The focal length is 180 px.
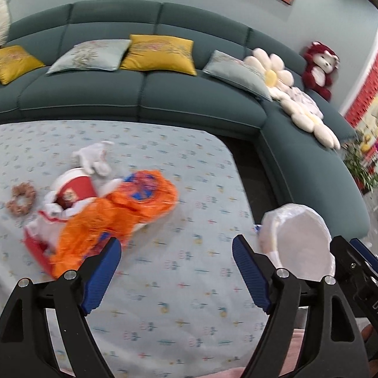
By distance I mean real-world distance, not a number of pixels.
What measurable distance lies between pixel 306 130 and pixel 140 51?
3.470 ft

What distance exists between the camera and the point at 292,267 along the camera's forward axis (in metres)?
0.443

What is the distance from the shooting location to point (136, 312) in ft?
0.688

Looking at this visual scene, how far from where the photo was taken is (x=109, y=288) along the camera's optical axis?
219 mm

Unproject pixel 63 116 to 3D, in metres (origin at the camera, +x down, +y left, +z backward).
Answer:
(-0.365, 0.612, -0.684)

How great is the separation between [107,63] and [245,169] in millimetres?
1061

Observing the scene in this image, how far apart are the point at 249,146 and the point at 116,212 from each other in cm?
128.4

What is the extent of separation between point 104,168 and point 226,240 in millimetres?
274

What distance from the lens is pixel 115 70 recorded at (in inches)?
28.84

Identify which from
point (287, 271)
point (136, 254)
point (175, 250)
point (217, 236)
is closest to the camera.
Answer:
point (287, 271)

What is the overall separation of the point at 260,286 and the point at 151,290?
0.214 meters

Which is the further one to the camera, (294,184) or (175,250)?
(294,184)

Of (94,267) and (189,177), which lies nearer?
(94,267)

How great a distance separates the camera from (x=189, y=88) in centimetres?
80.0

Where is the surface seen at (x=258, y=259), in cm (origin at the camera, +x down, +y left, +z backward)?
(3.8, -3.9, -8.9)

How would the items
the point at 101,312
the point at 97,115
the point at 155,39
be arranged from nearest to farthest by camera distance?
the point at 101,312 → the point at 97,115 → the point at 155,39

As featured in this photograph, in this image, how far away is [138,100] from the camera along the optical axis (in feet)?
2.454

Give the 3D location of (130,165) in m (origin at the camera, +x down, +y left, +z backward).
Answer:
(-0.049, 0.123, -0.368)

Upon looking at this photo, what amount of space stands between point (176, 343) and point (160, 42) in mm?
1286

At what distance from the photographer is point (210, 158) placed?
17.70 inches

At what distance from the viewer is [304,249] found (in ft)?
1.437

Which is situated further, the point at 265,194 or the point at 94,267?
the point at 265,194

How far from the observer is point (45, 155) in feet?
1.039
